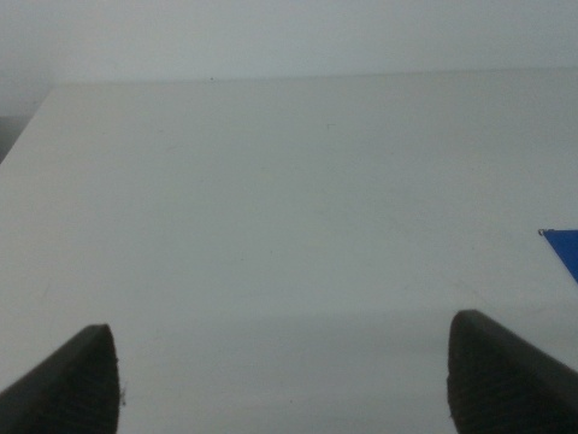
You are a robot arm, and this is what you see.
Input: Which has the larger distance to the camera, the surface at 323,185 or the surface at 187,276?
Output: The surface at 323,185.
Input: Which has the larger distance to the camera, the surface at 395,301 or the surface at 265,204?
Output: The surface at 265,204.
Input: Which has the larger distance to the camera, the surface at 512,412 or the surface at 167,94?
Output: The surface at 167,94.
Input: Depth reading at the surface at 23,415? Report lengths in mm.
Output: About 80 millimetres.
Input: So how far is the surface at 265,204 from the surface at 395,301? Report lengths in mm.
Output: About 132 millimetres.
